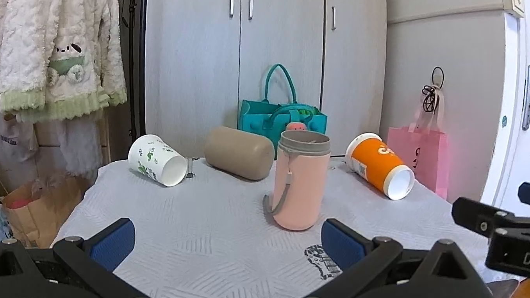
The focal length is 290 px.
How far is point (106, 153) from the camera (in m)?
1.150
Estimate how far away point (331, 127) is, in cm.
119.1
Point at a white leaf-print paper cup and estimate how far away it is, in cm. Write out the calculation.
Pixel: (150, 157)
Edges: (132, 146), (186, 173)
Size in the image = √((186 - 132)² + (173 - 146)²) = 60 px
True size ≈ 9.9 cm
Depth = focal length · true size / size in the image = 290 · 9.9 / 60 = 47.9 cm
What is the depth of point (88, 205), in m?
0.364
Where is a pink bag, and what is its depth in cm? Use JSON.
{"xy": [422, 147], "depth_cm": 89.1}
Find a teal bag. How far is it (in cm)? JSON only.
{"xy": [263, 118], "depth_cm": 90.9}
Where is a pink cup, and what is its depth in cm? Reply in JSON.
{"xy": [302, 161], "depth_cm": 30.3}
